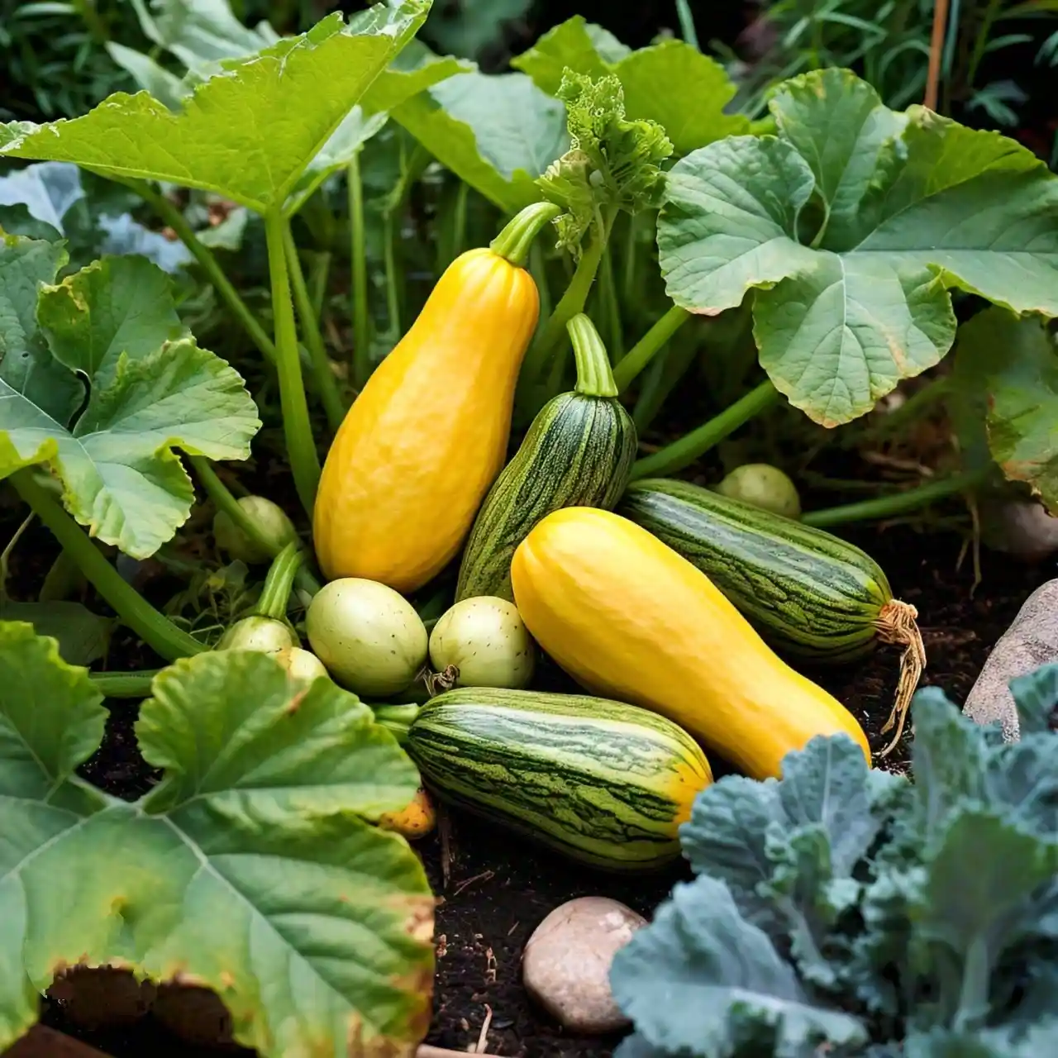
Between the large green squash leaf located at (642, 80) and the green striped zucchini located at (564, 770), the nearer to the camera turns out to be the green striped zucchini.
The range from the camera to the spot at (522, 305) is 998 millimeters.
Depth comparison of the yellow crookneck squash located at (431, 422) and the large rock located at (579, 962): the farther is the yellow crookneck squash.
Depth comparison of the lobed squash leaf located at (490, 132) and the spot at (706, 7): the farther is the spot at (706, 7).
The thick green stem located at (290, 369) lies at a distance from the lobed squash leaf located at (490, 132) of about 228 millimeters.
